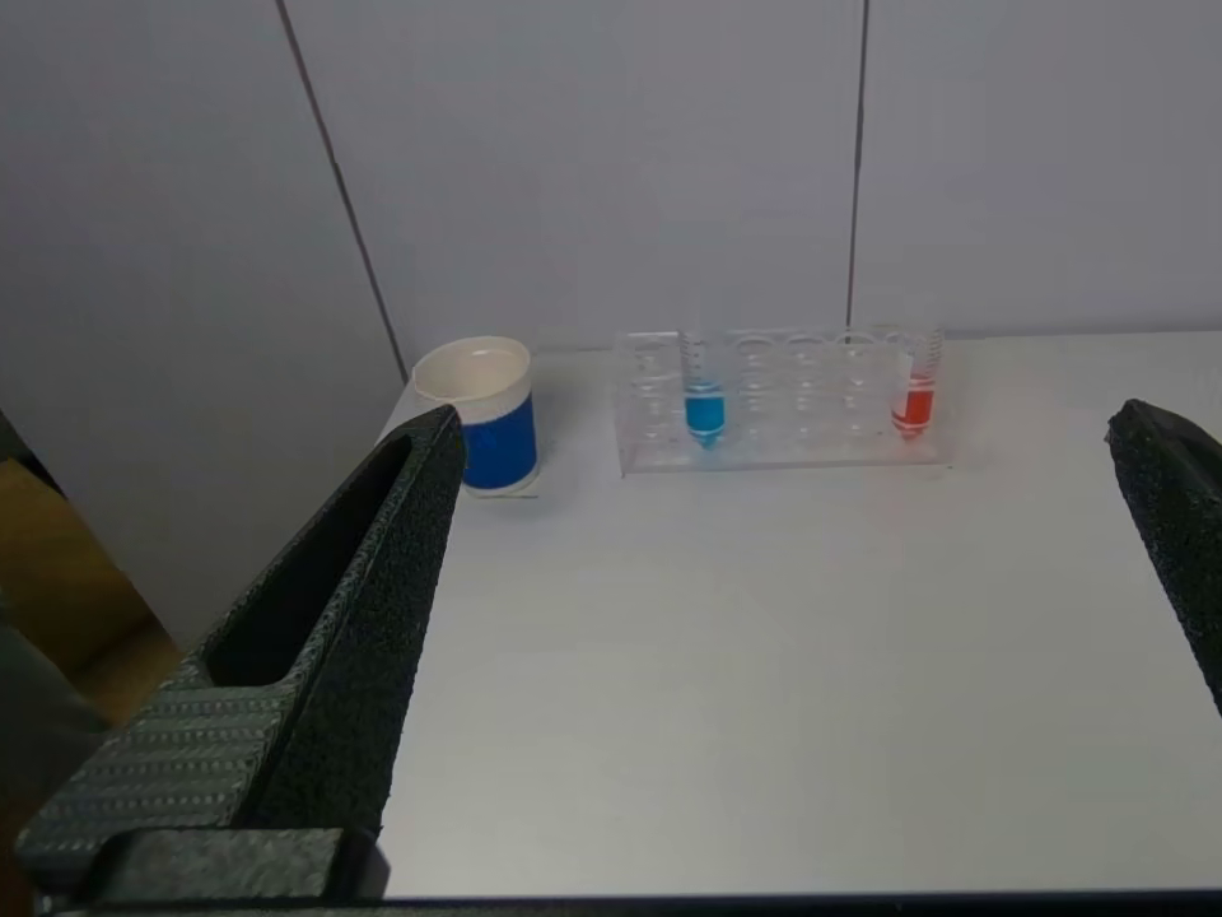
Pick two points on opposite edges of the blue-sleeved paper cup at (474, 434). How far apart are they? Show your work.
Physical size ≈ 10.8 cm
Opposite edges: (468, 338), (479, 495)
Size in the image = √((479 − 468)² + (495 − 338)²) = 157 px
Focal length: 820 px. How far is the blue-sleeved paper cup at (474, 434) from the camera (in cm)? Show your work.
Depth = focal length × physical size ÷ size in the image = 820 × 10.8 ÷ 157 = 56.4 cm
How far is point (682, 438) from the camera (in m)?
0.60
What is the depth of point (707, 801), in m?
0.40
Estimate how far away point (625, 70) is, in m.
0.59
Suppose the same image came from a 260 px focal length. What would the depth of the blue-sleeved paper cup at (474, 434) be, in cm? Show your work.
Depth = focal length × physical size ÷ size in the image = 260 × 10.8 ÷ 157 = 17.9 cm
